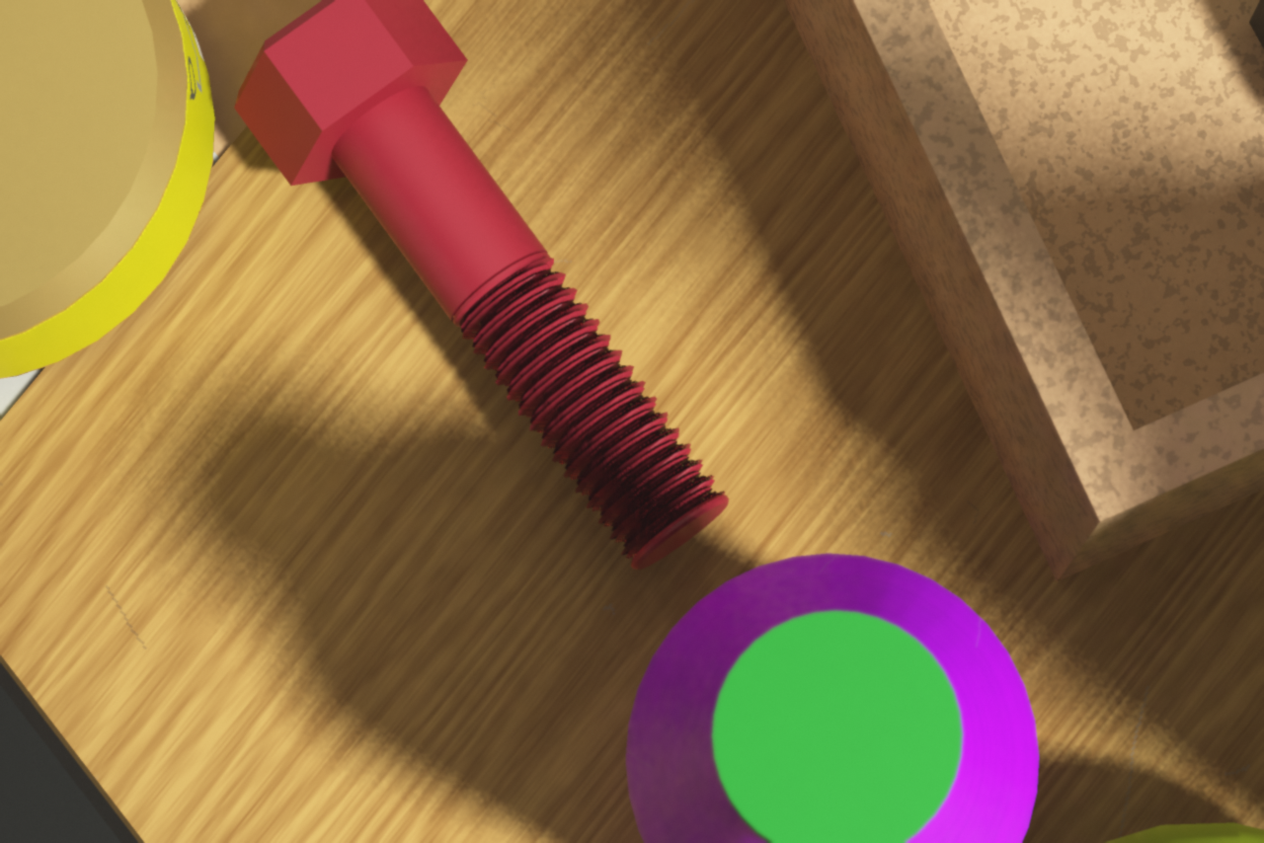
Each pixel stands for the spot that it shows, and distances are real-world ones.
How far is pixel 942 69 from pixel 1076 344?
45 mm

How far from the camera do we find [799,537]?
54.7 centimetres

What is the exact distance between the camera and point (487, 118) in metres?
0.561

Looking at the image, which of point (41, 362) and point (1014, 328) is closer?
point (1014, 328)

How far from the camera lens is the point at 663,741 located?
43.1cm

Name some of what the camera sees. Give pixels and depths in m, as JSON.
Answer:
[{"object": "bolt", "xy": [472, 252], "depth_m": 0.531}]

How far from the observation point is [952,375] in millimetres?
550

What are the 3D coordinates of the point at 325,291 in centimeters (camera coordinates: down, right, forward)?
(-2.2, -5.2, 55.7)

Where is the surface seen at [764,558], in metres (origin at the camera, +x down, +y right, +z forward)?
(0.023, 0.022, 0.546)

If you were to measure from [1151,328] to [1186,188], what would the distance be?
25 mm

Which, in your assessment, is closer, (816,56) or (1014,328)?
(1014,328)

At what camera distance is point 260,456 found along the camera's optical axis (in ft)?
1.814

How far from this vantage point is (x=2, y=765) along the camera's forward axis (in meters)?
0.536

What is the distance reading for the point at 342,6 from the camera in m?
0.532

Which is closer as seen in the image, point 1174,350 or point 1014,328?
point 1014,328

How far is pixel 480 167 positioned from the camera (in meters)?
0.539

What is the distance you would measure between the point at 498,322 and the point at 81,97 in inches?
2.98

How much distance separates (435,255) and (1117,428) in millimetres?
122
